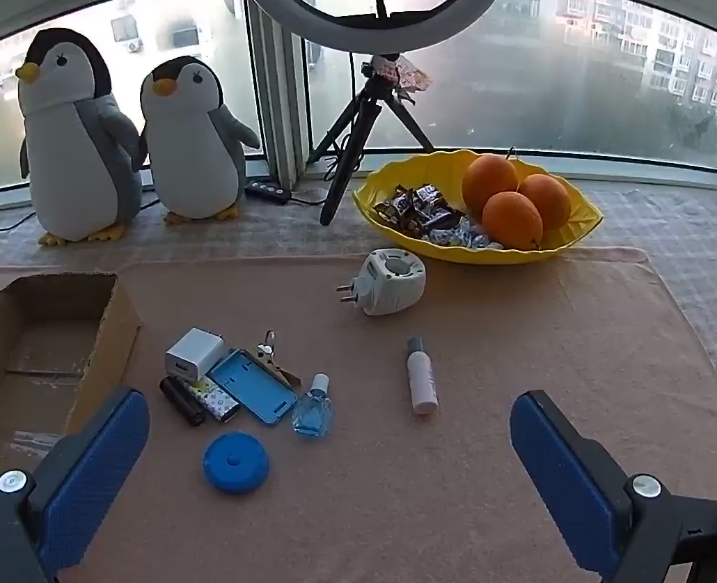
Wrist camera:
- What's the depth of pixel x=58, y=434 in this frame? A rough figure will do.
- 0.30 metres.
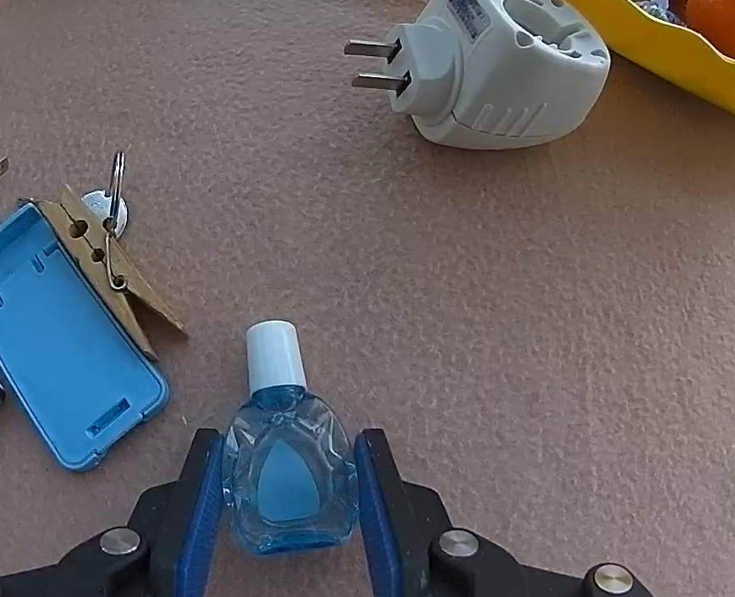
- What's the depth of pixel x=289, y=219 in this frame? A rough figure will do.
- 0.15 metres.
